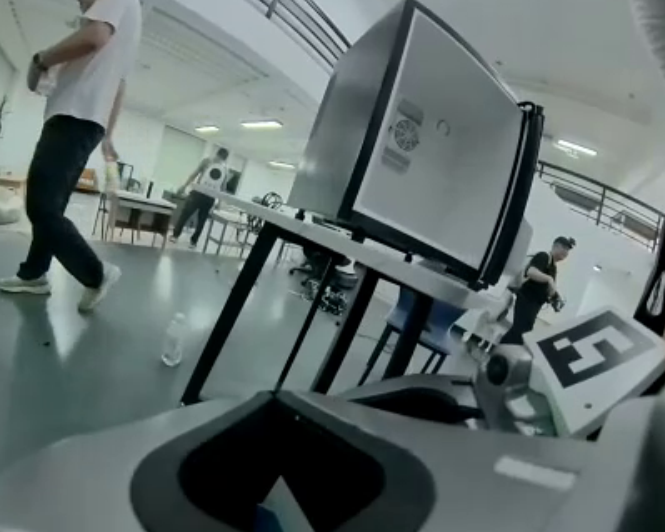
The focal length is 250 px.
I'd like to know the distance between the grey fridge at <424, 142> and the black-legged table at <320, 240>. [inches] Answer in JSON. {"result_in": 23.1}
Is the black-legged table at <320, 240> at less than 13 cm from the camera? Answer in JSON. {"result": false}
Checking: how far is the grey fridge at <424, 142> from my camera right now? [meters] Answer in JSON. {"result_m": 0.682}
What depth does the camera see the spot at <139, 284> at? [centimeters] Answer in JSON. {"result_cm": 140.8}
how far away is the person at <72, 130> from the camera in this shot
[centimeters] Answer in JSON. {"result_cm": 56.9}
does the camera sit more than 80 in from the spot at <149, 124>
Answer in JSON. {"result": true}
